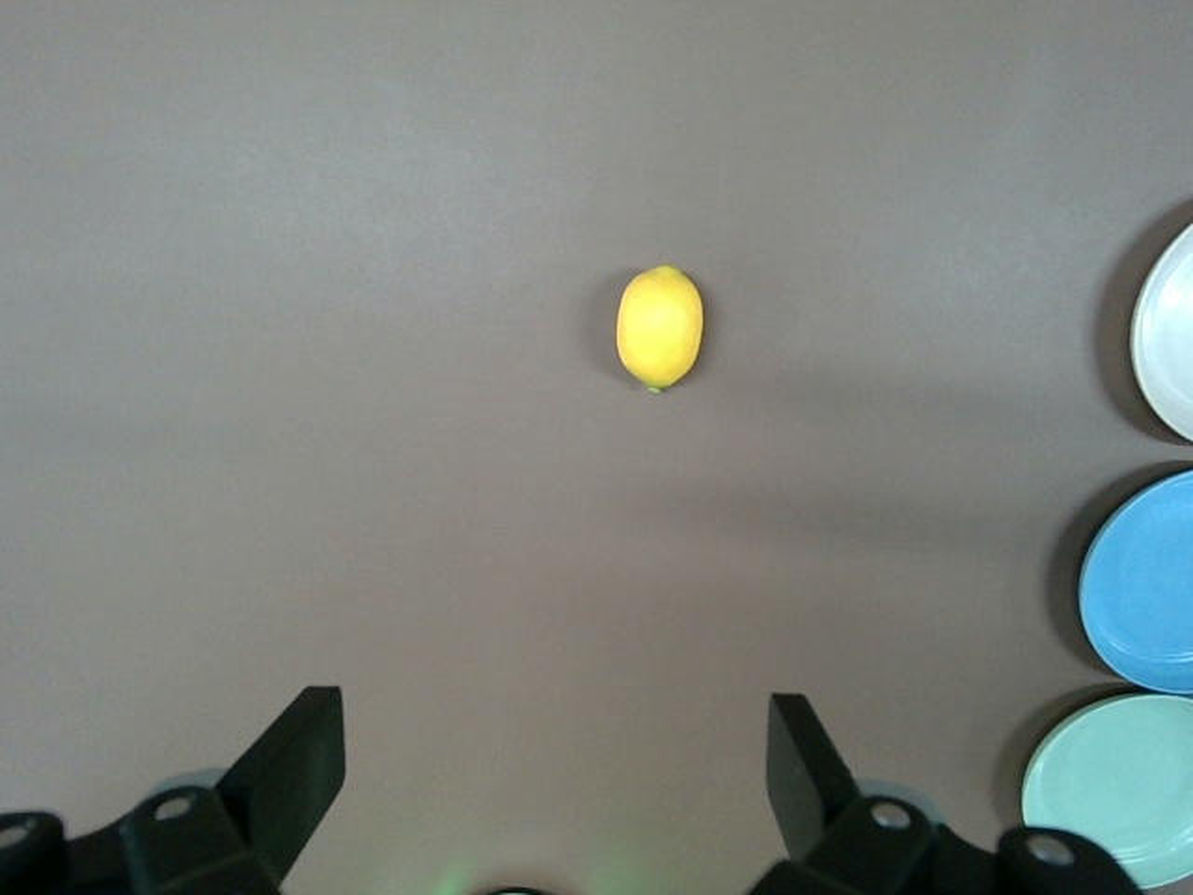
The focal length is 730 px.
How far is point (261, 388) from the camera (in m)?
0.585
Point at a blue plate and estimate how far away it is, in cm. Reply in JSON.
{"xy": [1138, 577], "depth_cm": 59.4}
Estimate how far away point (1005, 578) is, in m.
0.606
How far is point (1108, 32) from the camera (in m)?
0.509
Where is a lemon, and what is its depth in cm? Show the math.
Pixel: (660, 316)
Opposite edges: (659, 267), (659, 390)
Apparent span = 390 - 267 = 123 px
Physical span ≈ 8.9 cm
Depth = focal length · physical span / apparent span = 730 · 8.9 / 123 = 52.8 cm
